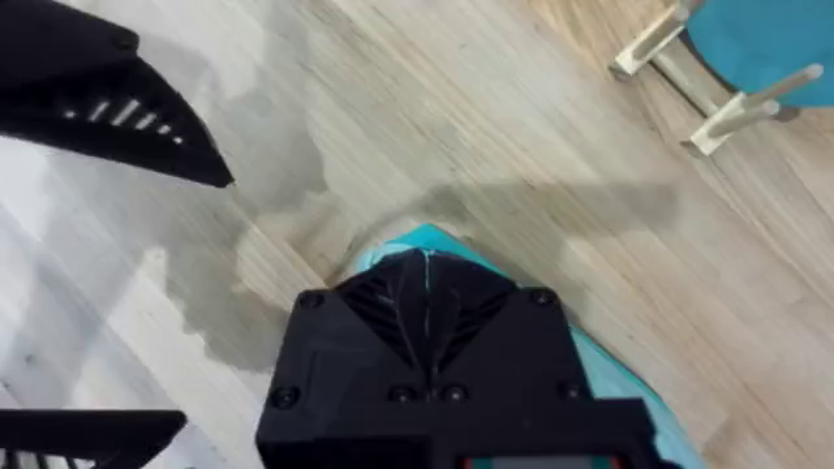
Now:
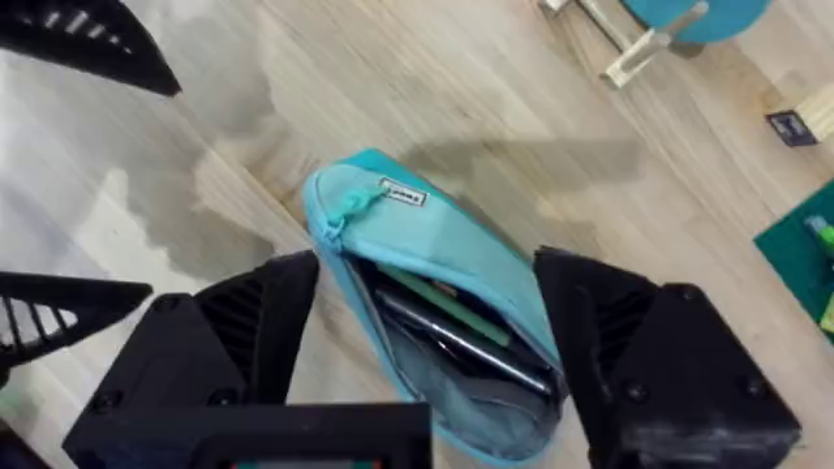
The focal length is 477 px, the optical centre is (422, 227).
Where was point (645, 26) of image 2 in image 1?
[732, 90]
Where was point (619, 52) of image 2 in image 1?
[703, 117]
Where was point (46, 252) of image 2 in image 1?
[76, 335]
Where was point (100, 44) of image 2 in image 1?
[148, 136]
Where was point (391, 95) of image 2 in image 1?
[448, 167]
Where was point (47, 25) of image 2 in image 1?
[91, 118]
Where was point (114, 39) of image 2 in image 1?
[163, 129]
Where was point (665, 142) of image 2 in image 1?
[760, 215]
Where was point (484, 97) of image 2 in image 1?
[550, 167]
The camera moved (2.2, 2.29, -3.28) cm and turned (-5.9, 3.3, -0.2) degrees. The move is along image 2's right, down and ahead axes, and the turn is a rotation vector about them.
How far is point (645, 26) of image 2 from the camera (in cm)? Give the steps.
Match in image 1: (732, 90)
Lens distortion: small
With the camera's turn undone = (732, 90) rotated by (5.9, -3.3, 0.2) degrees = (705, 42)
Shift in x = 705 - 645 = 60 px
Pixels from centre = 705 - 422 = 283 px
Depth = (focal length × move right - pixels from centre × move ahead) / shift = (477 × 2.2 - 283 × (-3.28)) / 60 = (1049.4 - (-928.24)) / 60 = 1977.64 / 60 = 33.0 cm
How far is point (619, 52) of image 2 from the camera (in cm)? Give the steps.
Match in image 1: (703, 117)
Lens distortion: small
With the camera's turn undone = (703, 117) rotated by (5.9, -3.3, 0.2) degrees = (675, 69)
Shift in x = 675 - 619 = 56 px
Pixels from centre = 675 - 422 = 253 px
Depth = (focal length × move right - pixels from centre × move ahead) / shift = (477 × 2.2 - 253 × (-3.28)) / 56 = (1049.4 - (-829.84)) / 56 = 1879.24 / 56 = 33.6 cm
